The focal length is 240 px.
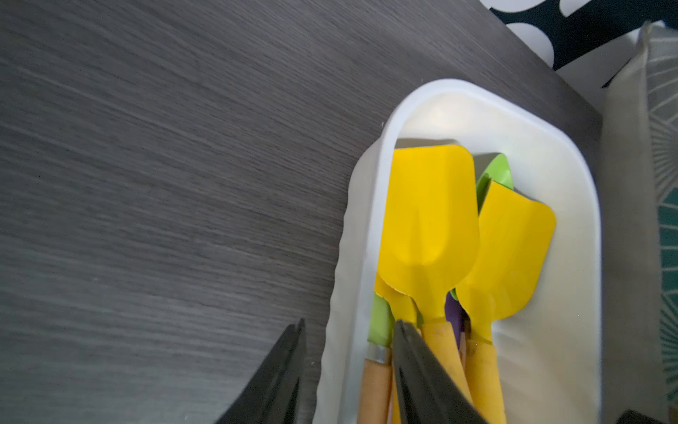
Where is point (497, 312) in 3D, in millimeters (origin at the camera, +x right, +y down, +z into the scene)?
(108, 70, 166)

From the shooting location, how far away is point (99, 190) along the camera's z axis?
0.362ft

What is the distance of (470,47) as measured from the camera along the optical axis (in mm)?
217

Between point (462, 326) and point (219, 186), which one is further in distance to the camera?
point (462, 326)

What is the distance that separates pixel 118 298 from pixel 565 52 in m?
0.435

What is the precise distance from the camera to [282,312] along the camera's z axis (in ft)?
0.448

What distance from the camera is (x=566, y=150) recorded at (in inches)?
5.91

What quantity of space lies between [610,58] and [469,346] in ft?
1.105

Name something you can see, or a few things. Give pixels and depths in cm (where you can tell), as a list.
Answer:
- yellow shovel (429, 220): 13.6 cm
- storage box (352, 238)

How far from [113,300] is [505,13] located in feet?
1.236

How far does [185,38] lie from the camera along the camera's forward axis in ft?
0.423

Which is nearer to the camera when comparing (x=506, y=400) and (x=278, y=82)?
(x=278, y=82)

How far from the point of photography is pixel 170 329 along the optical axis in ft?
0.382

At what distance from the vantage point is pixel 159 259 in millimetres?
117

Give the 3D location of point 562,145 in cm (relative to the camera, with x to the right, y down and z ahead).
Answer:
(13.8, -3.5, 14.9)

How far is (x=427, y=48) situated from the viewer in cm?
19.7

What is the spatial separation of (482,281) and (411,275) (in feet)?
0.215

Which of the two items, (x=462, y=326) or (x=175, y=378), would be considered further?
(x=462, y=326)
